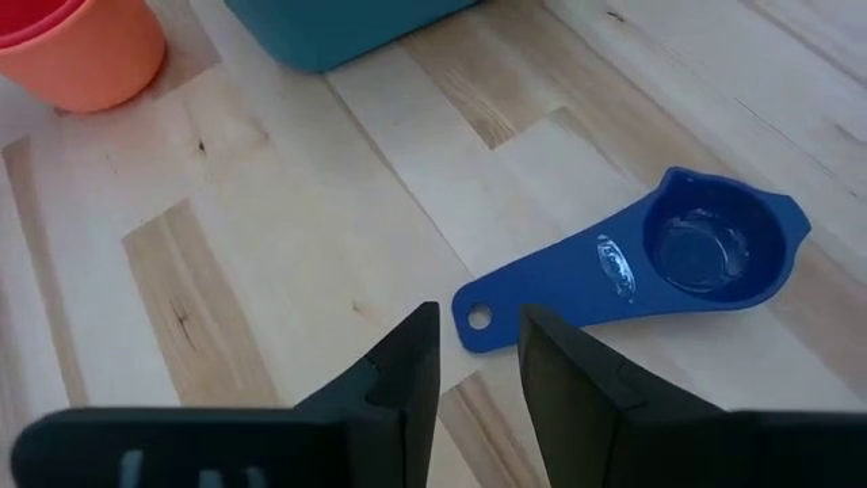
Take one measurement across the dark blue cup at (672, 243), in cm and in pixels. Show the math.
Physical span ≈ 11.9 cm
Opposite edges: (485, 275), (808, 221)
Span in the image = √((808 − 485)² + (275 − 221)²) = 327 px
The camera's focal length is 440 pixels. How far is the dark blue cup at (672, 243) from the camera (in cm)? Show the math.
Distance from the camera = focal length × physical span / span in the image = 440 × 11.9 / 327 = 16.0 cm
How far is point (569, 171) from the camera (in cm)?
20.3
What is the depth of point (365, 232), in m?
0.203
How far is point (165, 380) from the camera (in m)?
0.187
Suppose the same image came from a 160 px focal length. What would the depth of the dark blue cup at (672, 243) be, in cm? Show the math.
Distance from the camera = focal length × physical span / span in the image = 160 × 11.9 / 327 = 5.8 cm
